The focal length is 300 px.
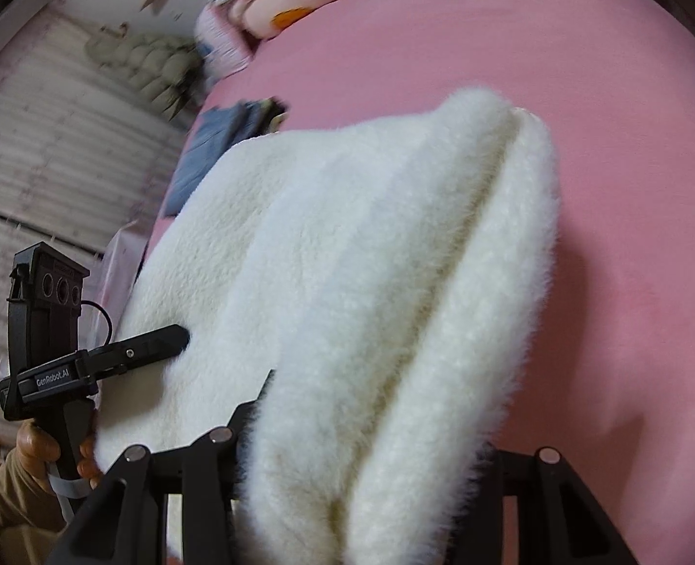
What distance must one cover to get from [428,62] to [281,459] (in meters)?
0.518

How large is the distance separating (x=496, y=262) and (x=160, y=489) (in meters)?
0.112

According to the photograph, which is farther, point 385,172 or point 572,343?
point 572,343

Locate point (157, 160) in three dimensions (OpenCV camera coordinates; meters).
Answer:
(-1.338, -0.894, 1.689)

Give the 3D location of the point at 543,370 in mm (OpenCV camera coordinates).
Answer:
(151, 65, 186)

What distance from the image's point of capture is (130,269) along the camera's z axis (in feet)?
3.604

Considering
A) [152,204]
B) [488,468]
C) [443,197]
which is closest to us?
[488,468]

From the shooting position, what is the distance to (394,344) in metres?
0.070

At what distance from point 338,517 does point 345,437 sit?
0.82 inches

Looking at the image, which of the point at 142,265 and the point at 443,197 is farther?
the point at 142,265

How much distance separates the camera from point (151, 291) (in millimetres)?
196

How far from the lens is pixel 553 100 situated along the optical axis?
0.758 feet

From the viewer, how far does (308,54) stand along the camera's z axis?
0.647 meters

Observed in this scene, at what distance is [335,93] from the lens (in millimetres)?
488

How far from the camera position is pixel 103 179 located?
1390 millimetres

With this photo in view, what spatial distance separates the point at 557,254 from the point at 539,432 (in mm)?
143

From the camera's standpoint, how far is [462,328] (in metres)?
0.064

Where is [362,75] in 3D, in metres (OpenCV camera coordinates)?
(0.029, -0.388, 0.460)

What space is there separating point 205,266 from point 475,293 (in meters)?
0.182

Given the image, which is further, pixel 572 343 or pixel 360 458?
pixel 572 343

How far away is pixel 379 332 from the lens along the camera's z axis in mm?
70

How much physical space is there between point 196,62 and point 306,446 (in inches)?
87.39

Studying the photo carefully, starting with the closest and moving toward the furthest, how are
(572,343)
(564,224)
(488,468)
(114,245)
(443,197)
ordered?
(488,468)
(443,197)
(572,343)
(564,224)
(114,245)
